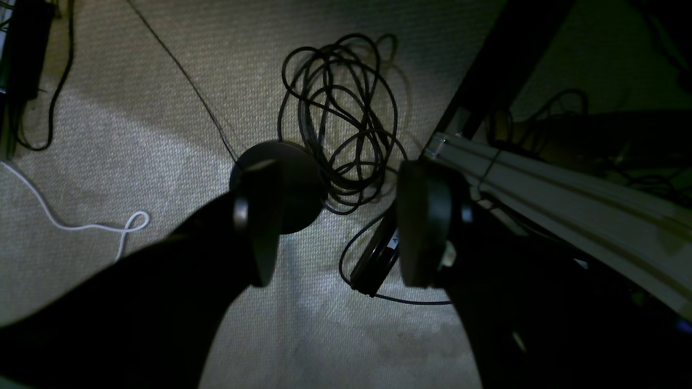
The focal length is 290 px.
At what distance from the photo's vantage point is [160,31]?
329mm

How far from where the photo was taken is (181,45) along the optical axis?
33.4 cm
